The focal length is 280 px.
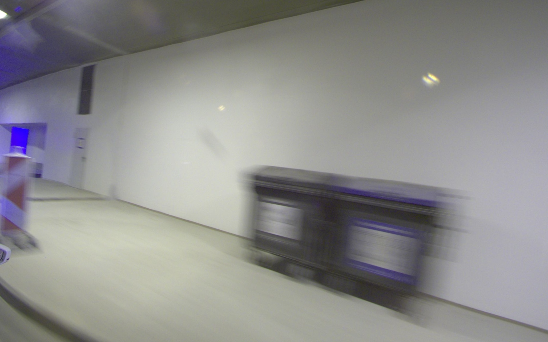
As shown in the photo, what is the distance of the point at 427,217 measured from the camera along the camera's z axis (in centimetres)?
300

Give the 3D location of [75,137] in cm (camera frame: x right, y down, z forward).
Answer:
(-717, -141, 1011)

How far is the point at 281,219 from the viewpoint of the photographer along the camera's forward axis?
3.83m

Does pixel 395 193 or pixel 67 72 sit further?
pixel 67 72

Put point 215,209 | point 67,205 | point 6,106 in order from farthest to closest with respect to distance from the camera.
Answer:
point 6,106 > point 67,205 > point 215,209

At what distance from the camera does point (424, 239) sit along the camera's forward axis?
301cm

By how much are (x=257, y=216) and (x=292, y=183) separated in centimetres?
78

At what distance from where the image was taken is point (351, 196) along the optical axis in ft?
11.3

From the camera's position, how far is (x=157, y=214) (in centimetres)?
708

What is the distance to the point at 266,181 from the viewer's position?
3927 mm

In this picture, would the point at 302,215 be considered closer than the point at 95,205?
Yes

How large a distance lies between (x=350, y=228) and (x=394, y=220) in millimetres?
526

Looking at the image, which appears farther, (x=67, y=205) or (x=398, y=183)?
(x=67, y=205)

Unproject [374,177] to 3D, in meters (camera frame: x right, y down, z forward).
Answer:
(1.54, -0.02, 4.39)

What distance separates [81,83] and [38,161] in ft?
35.1

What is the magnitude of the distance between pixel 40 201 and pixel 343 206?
7823 mm

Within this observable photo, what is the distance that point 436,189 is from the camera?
325cm

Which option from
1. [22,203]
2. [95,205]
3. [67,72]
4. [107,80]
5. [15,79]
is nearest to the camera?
[22,203]

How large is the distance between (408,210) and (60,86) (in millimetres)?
13397

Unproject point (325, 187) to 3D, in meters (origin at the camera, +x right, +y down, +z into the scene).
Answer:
(0.64, 0.11, 3.58)

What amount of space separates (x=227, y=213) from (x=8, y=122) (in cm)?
1717

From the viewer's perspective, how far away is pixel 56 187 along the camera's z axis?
9.73 m

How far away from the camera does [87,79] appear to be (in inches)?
392
